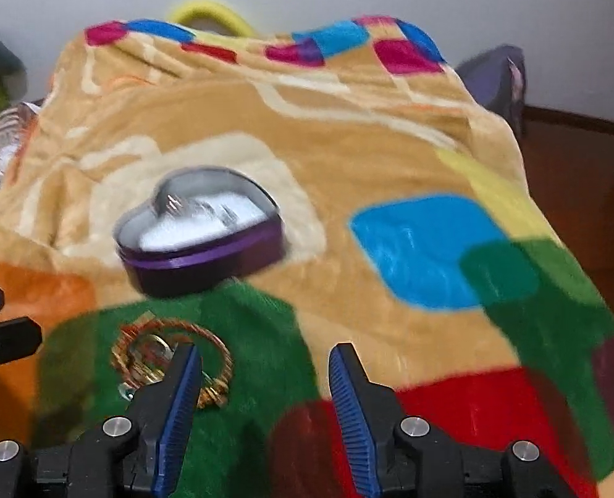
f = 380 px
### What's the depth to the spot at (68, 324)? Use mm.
Looking through the camera, the spot at (68, 324) is about 196 millimeters away.

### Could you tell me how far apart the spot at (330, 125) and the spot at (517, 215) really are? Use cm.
The real-world distance between the spot at (330, 125) and the spot at (517, 215) is approximately 18.4 centimeters.

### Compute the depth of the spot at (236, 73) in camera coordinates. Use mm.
From the viewpoint of this photo, the spot at (236, 73) is 567 millimeters away.

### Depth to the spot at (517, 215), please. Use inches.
Along the camera's viewing axis, the spot at (517, 215) is 10.5 inches out.

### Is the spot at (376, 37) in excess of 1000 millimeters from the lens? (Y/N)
N

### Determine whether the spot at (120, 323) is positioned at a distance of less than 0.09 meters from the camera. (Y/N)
N

